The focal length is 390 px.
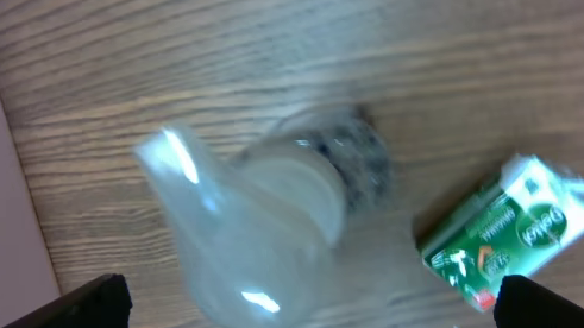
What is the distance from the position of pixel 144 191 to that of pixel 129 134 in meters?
0.04

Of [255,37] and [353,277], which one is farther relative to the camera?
[353,277]

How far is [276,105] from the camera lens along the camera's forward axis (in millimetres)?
246

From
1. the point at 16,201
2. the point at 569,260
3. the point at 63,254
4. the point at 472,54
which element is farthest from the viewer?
the point at 63,254

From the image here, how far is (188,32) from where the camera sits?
9.52 inches

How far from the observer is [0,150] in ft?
0.85

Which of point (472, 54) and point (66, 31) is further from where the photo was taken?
point (66, 31)

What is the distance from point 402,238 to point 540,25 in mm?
153

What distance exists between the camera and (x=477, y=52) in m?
0.22

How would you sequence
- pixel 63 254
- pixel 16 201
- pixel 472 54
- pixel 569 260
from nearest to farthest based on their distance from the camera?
pixel 472 54 → pixel 569 260 → pixel 16 201 → pixel 63 254

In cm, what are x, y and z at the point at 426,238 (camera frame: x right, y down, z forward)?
(8.8, 4.8, 24.9)

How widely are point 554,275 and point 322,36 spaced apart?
8.55 inches

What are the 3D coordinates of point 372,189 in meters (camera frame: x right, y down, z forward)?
(0.032, 0.010, 0.152)

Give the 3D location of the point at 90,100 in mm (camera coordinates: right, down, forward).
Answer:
(-133, -42, 260)

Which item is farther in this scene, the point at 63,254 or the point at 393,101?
the point at 63,254

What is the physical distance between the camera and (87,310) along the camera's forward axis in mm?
82

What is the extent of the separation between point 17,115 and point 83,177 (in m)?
0.06

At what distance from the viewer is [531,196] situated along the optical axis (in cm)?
21.2

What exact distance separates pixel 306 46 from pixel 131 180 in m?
0.15

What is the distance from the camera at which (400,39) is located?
0.745ft

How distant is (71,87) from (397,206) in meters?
0.23

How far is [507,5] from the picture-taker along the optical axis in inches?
8.47

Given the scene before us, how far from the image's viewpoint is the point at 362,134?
0.493ft
